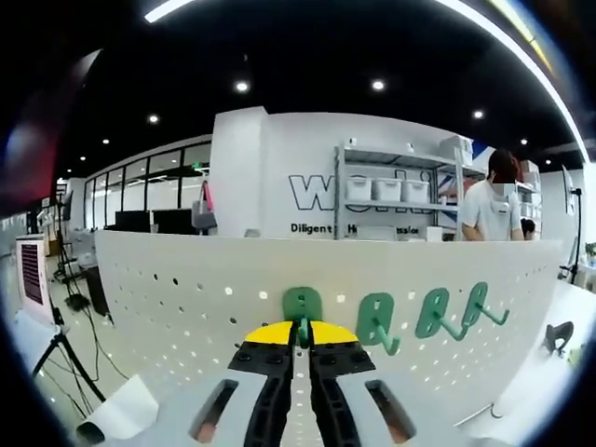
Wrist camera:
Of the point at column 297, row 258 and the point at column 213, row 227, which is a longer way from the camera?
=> Between the point at column 297, row 258 and the point at column 213, row 227, the greater distance from the camera belongs to the point at column 213, row 227.
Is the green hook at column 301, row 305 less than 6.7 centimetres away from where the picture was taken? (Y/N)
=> N
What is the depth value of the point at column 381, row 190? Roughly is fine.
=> From the viewpoint of this photo, the point at column 381, row 190 is 189 centimetres away.
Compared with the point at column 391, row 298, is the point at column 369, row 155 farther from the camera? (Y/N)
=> Y
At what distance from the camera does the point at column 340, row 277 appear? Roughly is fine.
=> From the lens, the point at column 340, row 277 is about 12 centimetres away.
